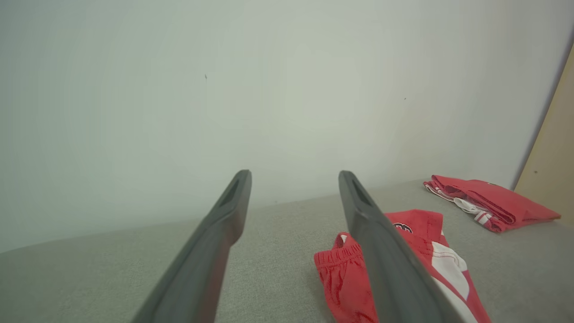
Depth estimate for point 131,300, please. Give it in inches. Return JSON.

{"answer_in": 9.1}

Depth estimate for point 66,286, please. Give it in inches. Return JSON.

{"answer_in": 9.6}

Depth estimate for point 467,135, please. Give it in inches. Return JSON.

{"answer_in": 32.0}

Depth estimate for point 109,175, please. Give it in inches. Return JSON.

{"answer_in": 18.5}

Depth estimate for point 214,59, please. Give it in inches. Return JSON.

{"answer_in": 18.2}

